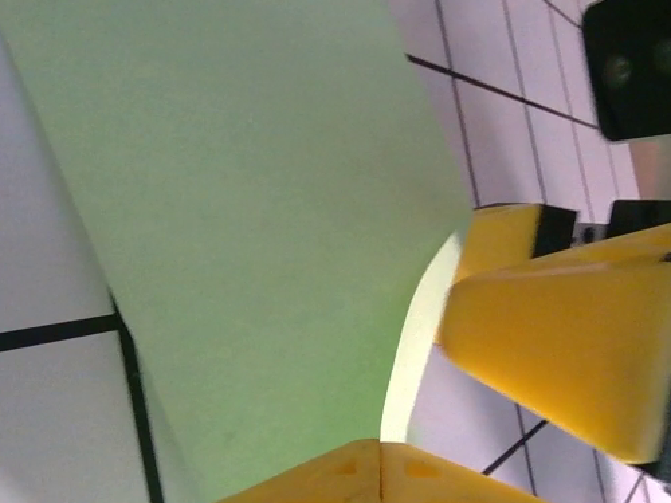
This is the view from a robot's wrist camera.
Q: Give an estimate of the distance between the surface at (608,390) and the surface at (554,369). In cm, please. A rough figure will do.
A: My estimate is 1 centimeter.
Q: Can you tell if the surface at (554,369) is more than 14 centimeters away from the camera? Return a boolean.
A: False
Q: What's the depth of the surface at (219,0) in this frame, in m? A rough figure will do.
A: About 0.17 meters.
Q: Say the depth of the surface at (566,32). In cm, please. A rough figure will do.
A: Looks like 47 centimeters.
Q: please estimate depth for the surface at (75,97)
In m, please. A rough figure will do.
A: That's 0.14 meters.
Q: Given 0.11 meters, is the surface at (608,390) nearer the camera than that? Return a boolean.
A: True
